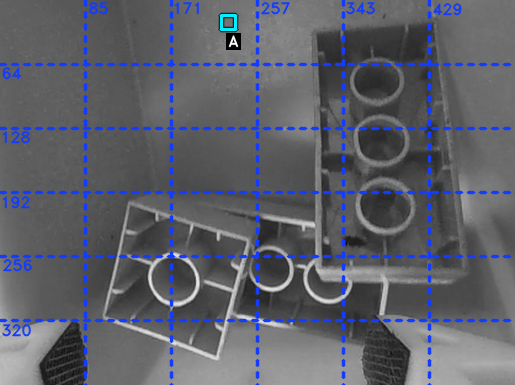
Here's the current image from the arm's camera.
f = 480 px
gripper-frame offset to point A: right: 0 cm, up: 4 cm, forward: 9 cm
